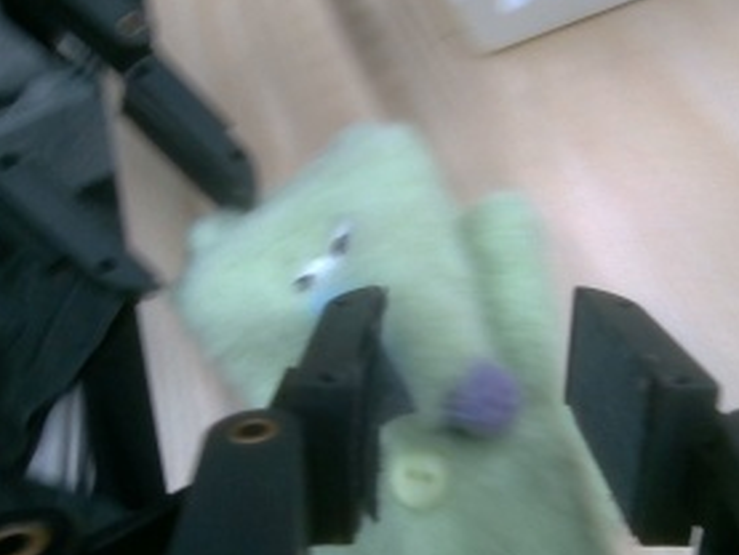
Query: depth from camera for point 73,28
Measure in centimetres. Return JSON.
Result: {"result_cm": 14.7}
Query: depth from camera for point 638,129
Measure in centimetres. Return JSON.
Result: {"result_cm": 17.7}
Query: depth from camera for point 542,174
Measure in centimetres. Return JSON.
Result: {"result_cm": 17.8}
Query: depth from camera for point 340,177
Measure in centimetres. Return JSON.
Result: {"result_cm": 13.2}
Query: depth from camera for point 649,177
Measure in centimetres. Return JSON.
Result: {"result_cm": 16.8}
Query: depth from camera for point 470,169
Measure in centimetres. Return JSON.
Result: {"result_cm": 18.5}
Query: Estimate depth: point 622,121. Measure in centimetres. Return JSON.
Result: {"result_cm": 18.0}
